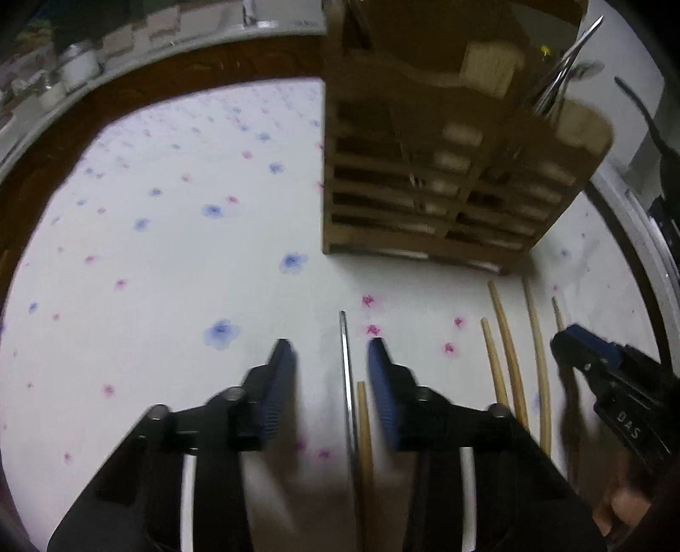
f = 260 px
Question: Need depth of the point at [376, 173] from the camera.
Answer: 11.0 centimeters

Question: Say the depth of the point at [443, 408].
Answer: 6.5 centimeters

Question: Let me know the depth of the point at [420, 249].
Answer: 15.3 centimeters

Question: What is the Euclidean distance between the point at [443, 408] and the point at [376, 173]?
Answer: 9.8 centimeters

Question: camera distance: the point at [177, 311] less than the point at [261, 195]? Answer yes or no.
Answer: yes

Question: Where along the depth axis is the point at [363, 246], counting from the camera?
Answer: 15.6 centimeters

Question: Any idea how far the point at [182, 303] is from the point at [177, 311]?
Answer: 0.6 centimeters

